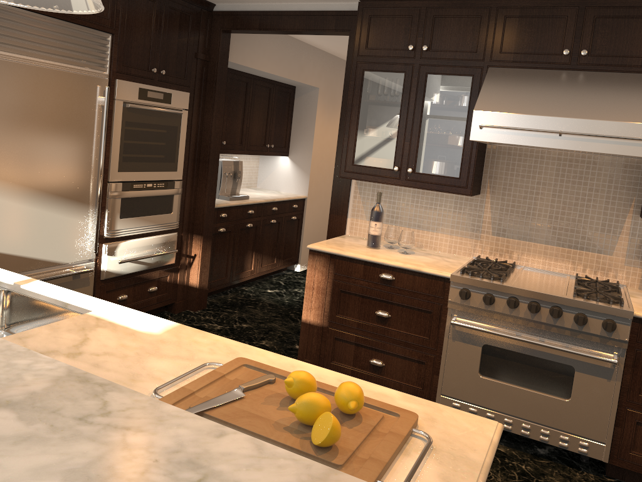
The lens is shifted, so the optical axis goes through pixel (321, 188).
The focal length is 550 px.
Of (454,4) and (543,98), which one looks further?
(454,4)

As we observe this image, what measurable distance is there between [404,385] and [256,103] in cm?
345

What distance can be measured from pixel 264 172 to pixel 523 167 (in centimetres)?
374

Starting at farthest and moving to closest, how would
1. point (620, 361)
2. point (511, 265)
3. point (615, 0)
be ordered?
point (511, 265)
point (615, 0)
point (620, 361)

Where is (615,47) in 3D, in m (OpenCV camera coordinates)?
(1.62, -0.78, 3.05)

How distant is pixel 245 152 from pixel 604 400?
395cm

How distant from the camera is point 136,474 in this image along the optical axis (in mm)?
780

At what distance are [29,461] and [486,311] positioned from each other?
2645 mm

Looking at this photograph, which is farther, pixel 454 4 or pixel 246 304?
pixel 246 304

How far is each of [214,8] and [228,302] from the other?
2594mm

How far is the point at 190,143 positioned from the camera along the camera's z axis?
14.9 feet

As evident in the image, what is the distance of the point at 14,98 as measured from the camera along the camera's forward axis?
3.13 meters

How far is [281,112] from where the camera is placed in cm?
630

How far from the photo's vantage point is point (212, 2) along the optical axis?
4522 mm

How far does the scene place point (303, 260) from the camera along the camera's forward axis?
6.63m

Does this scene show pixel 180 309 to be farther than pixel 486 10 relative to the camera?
Yes

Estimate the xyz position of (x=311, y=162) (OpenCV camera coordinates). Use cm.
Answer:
(-11, -30, 645)

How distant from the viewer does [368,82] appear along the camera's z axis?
145 inches

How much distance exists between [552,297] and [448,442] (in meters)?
1.80

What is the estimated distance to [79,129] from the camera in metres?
3.55

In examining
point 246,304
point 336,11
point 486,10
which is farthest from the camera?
point 246,304

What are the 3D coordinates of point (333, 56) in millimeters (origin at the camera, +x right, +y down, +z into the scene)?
(153, -1570, 6599)

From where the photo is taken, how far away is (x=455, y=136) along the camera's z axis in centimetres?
345
